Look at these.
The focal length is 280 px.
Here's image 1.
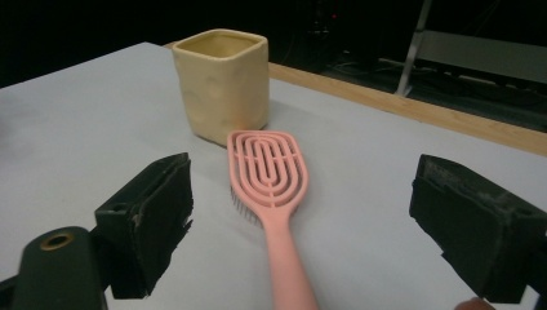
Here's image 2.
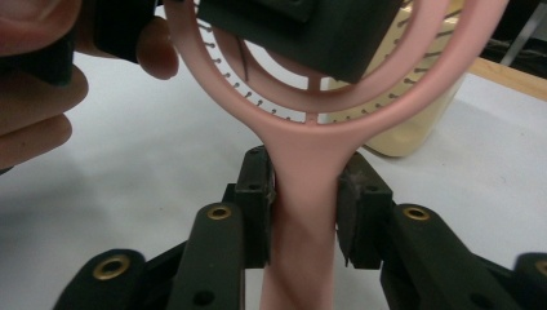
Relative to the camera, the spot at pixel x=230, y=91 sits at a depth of 6.5 cm.
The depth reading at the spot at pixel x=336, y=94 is 6.4 cm.
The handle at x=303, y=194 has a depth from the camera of 7.7 cm.
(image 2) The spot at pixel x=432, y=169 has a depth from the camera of 21.8 cm.
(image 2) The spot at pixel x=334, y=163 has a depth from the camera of 7.3 cm.
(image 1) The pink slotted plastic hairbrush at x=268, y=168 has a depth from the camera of 26.2 cm.
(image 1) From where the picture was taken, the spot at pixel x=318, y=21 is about 171.8 cm away.
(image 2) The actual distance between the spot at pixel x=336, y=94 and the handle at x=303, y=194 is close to 2.8 cm.
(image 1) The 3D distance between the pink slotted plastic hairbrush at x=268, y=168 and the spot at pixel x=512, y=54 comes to 160.3 cm.
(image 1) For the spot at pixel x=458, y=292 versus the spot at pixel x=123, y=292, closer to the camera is the spot at pixel x=123, y=292.
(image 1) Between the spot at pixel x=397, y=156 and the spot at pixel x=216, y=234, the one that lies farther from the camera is the spot at pixel x=397, y=156.
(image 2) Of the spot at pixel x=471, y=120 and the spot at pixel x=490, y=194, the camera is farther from the spot at pixel x=471, y=120.
